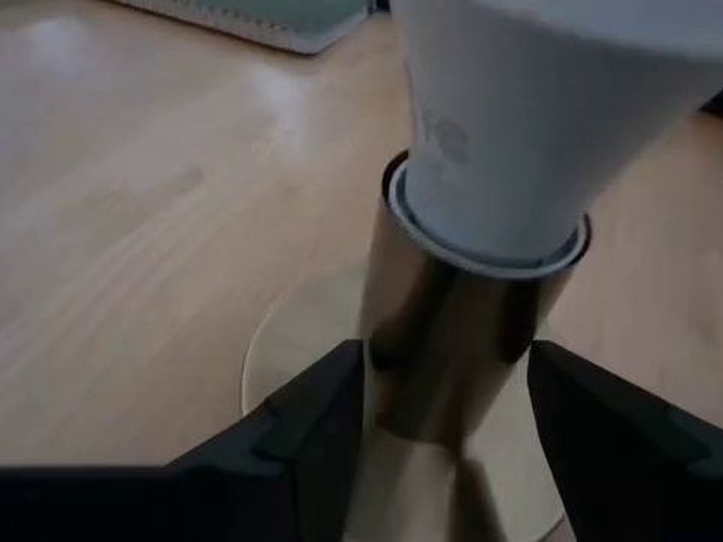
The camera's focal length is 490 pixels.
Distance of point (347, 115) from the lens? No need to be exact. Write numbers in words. Ten inches
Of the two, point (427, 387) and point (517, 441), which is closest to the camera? Point (427, 387)
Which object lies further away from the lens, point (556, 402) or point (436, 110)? Point (556, 402)
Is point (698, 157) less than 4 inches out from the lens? No
